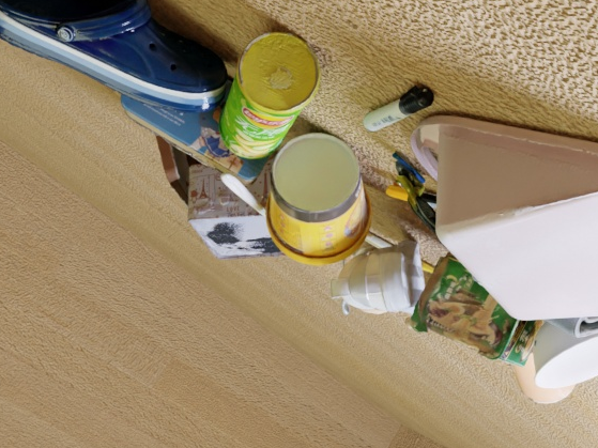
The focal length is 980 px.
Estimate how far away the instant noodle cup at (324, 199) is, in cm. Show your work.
Edges: (318, 132), (318, 264)
True size across the line of sight ~ 14.2 cm
Size in pixels = 264 - 132 = 132 px
Distance = focal length * true size / size in pixels = 980 * 14.2 / 132 = 105.4 cm
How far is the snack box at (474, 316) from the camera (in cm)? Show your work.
Edges: (422, 292), (534, 340)
True size across the line of sight ~ 13.2 cm
Size in pixels = sqrt((534 - 422)**2 + (340 - 292)**2) = 122 px
Distance = focal length * true size / size in pixels = 980 * 13.2 / 122 = 106.0 cm
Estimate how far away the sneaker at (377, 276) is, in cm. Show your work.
Edges: (331, 286), (425, 286)
True size across the line of sight ~ 10.9 cm
Size in pixels = 425 - 331 = 94 px
Distance = focal length * true size / size in pixels = 980 * 10.9 / 94 = 113.6 cm
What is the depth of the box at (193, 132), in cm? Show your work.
Edges: (120, 94), (261, 174)
True size across the line of sight ~ 17.4 cm
Size in pixels = sqrt((261 - 120)**2 + (174 - 94)**2) = 162 px
Distance = focal length * true size / size in pixels = 980 * 17.4 / 162 = 105.3 cm
